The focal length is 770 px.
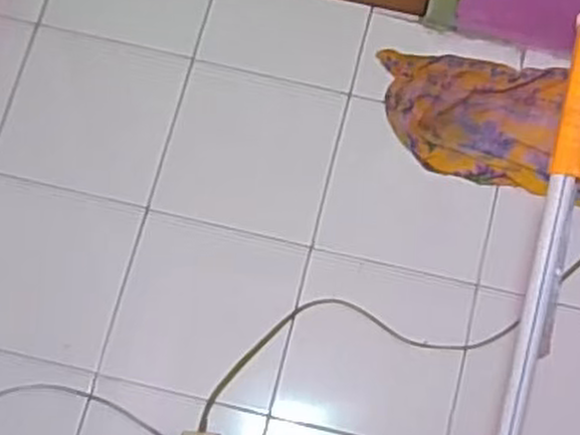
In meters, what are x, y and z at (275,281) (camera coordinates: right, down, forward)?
(-0.022, 0.110, 1.297)

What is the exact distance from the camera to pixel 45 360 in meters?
1.277

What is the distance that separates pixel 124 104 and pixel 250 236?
1.105ft

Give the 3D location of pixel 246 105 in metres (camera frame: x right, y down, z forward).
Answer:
(-0.074, -0.195, 1.394)

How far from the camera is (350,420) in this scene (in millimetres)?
1237

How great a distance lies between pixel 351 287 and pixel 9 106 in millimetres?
689

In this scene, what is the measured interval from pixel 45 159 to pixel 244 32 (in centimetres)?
42.1

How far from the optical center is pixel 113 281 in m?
1.320

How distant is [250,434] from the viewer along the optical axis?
1228 mm

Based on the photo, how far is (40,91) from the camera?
1.429 m

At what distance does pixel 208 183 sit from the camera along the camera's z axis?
1359 millimetres

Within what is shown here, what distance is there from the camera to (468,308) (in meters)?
1.260

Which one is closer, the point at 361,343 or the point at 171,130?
the point at 361,343

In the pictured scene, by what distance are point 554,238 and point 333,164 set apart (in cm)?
78.4

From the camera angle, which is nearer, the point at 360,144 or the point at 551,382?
the point at 551,382

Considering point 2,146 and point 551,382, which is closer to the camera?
point 551,382

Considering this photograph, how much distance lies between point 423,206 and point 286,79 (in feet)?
1.112

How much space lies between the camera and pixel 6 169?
1394 mm

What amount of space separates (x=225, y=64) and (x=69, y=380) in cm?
61.2

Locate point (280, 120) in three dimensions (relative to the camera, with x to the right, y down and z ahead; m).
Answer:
(-0.013, -0.170, 1.383)

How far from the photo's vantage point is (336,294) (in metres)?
1.288
